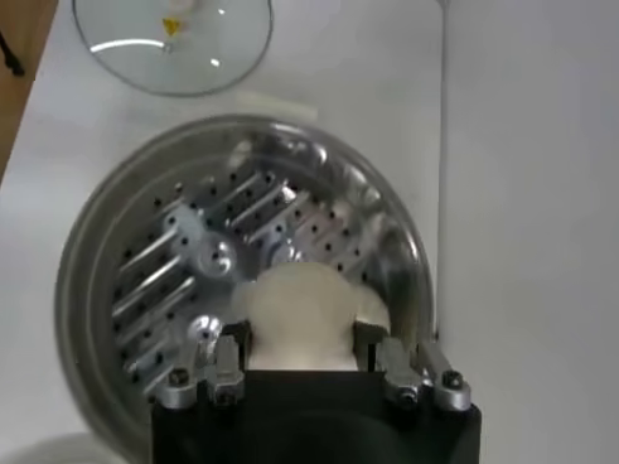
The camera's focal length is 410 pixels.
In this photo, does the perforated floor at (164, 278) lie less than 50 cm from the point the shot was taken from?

yes

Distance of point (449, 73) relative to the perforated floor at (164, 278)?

That's roughly 575 mm.

